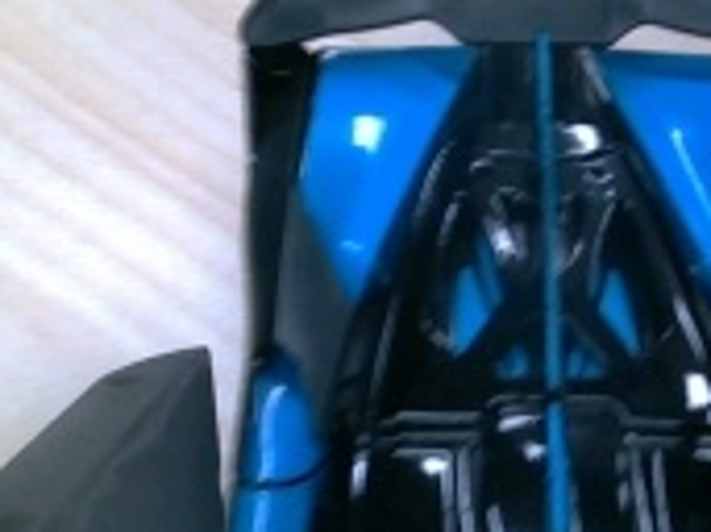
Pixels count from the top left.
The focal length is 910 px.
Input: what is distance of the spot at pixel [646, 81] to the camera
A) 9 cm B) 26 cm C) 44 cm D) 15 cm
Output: A) 9 cm
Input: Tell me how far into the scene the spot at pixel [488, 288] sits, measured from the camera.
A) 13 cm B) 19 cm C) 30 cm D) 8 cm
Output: D) 8 cm
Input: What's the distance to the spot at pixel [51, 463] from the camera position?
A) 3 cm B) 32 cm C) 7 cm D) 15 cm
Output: C) 7 cm
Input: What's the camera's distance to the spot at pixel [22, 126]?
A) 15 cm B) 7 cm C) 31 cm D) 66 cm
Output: A) 15 cm
